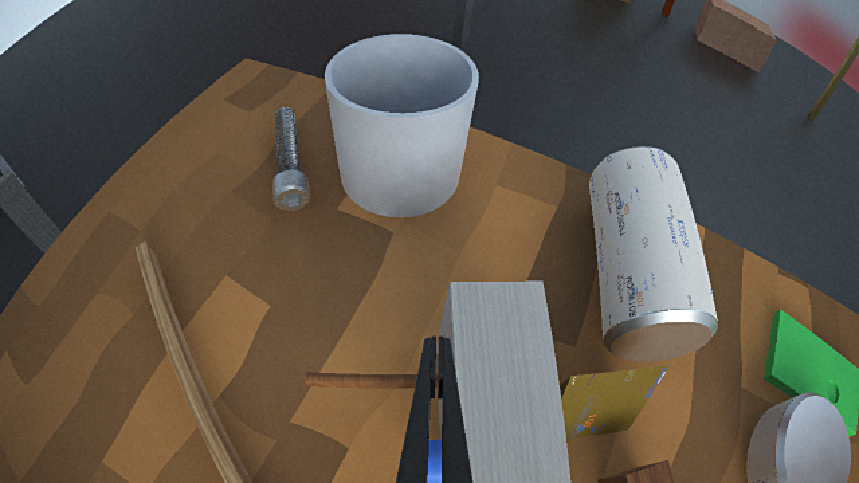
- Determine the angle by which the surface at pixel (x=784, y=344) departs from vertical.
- 89 degrees.
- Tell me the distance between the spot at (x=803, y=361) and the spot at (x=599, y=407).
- 0.20 metres.
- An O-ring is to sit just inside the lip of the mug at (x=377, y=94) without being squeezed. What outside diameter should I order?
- 0.08 metres.
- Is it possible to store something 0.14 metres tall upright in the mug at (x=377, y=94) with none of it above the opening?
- No.
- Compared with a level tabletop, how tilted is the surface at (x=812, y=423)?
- 0 degrees.
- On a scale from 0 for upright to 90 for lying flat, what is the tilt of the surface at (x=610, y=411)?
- 23 degrees.
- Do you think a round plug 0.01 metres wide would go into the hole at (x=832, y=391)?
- Yes.
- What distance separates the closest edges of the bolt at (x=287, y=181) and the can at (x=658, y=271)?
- 0.18 metres.
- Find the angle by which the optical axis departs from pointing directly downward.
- 34 degrees.
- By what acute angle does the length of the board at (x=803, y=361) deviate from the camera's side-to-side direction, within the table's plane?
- 34 degrees.
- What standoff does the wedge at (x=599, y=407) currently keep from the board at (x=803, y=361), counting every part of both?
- 0.12 metres.
